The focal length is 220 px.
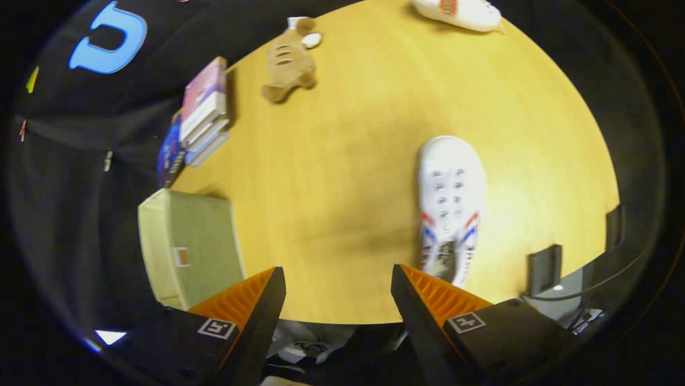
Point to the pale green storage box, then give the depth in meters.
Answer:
(191, 250), 0.332 meters

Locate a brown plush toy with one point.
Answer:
(291, 63)

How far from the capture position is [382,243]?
32.3 cm

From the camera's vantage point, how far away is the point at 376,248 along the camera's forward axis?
326 millimetres

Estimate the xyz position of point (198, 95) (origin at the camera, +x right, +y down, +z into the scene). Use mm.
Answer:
(-386, -293, 456)

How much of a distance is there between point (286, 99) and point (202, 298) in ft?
1.602

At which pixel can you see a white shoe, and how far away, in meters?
(450, 204), 0.240 meters

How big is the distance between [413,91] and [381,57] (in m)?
0.115

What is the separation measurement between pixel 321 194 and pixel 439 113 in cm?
24.2

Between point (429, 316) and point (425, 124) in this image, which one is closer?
point (429, 316)

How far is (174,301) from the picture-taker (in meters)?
0.363

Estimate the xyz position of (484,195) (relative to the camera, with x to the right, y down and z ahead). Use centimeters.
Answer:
(17.1, 0.5, 23.4)

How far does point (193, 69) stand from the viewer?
570mm

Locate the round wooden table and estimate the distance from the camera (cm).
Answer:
(360, 152), 35.0 cm

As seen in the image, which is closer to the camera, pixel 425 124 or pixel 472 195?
pixel 472 195

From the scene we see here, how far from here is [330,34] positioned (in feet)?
1.337

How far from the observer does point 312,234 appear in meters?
0.376

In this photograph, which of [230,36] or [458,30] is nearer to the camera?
[458,30]

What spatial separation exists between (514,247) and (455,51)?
14.92 inches

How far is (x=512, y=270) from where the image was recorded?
234mm

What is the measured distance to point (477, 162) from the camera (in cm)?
23.8
